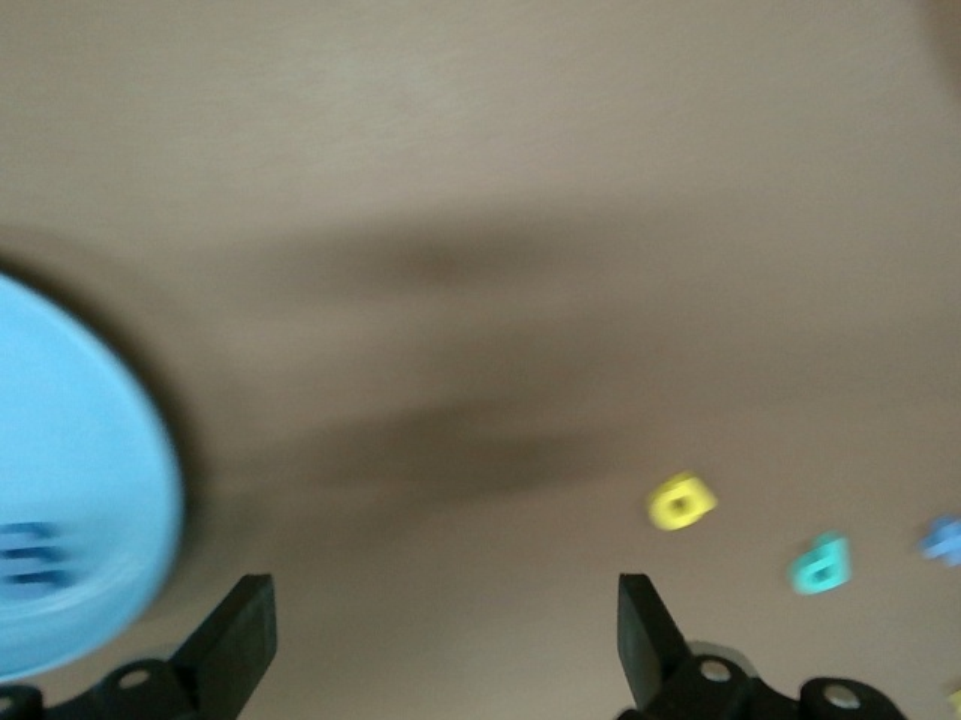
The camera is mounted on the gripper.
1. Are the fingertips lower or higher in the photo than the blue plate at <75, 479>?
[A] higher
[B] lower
B
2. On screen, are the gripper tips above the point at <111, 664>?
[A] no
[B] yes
B
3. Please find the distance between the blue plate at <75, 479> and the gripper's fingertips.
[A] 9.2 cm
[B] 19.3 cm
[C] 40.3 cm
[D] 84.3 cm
B
